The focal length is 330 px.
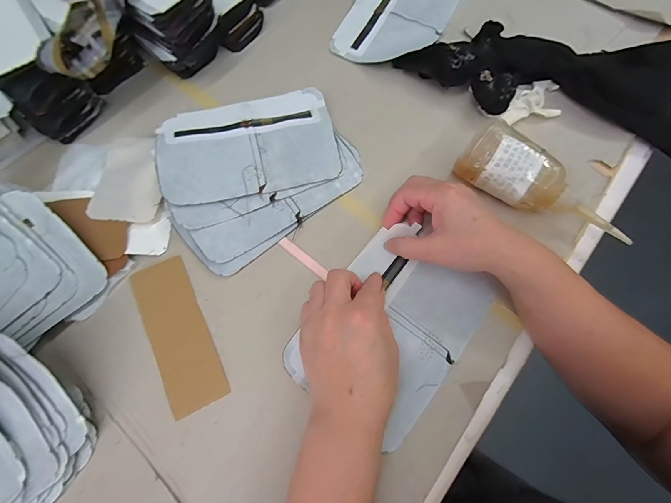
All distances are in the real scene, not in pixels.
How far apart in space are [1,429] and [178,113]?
33.4 centimetres

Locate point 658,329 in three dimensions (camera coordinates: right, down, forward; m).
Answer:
(1.168, 0.283, 1.207)

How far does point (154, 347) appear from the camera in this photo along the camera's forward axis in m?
0.312

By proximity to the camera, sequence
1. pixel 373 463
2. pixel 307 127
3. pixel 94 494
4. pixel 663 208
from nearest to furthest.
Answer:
1. pixel 373 463
2. pixel 94 494
3. pixel 307 127
4. pixel 663 208

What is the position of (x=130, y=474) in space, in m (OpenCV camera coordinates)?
(-0.170, 0.185, 0.276)

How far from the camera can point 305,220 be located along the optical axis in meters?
0.357

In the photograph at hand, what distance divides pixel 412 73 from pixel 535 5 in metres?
0.230

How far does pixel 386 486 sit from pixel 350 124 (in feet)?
1.209

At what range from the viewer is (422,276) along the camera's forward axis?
13.03 inches

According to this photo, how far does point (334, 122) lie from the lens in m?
0.402

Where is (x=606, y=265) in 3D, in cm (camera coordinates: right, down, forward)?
(104.1, 5.2, 128.1)

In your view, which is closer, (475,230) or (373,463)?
(373,463)

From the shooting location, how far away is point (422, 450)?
0.281 meters

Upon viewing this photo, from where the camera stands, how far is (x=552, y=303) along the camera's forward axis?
10.98 inches

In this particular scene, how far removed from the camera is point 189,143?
36.9 centimetres

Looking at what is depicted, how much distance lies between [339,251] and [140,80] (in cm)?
34.0

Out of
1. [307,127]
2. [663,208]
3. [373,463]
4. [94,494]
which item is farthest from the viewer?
[663,208]

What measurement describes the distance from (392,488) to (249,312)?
19.3cm

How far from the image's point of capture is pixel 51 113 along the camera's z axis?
1.139 feet

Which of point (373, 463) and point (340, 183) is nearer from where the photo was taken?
point (373, 463)

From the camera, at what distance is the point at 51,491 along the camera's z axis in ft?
0.867

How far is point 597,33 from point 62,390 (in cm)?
73.5
